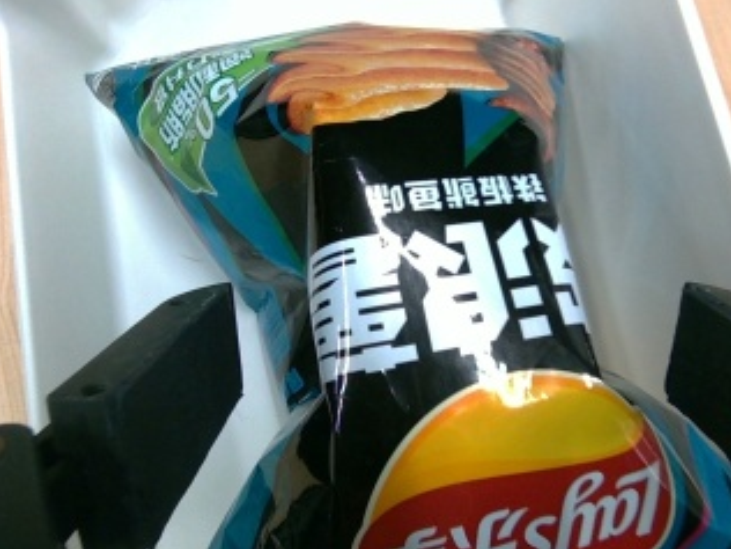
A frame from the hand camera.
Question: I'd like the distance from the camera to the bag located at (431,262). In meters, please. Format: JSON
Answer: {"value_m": 0.085}

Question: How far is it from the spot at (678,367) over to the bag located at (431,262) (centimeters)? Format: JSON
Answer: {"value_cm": 5.2}

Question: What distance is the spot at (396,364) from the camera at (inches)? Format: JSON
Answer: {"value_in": 3.1}

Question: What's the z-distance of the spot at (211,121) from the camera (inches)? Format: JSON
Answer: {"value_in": 4.8}

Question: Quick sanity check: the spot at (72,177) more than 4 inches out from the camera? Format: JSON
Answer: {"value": true}

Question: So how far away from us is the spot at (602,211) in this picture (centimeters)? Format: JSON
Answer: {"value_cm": 18.7}

